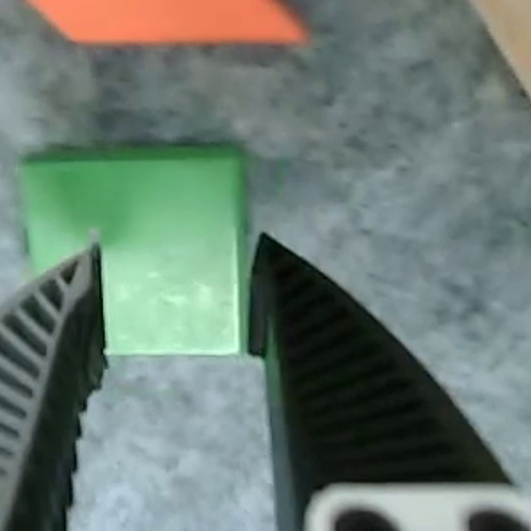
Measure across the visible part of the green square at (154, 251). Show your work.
Actual size: about 3.5 cm
Edge pixels: (29, 251), (244, 251)
Size in pixels = 244 - 29 = 215 px
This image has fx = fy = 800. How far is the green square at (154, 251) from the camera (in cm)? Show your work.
Depth = focal length * actual size / size in pixels = 800 * 3.5 / 215 = 13.0 cm
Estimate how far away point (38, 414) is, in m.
0.091
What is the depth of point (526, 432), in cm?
14.5
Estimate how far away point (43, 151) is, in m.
0.135
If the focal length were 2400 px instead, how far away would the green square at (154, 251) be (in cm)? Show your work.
Depth = focal length * actual size / size in pixels = 2400 * 3.5 / 215 = 39.1 cm
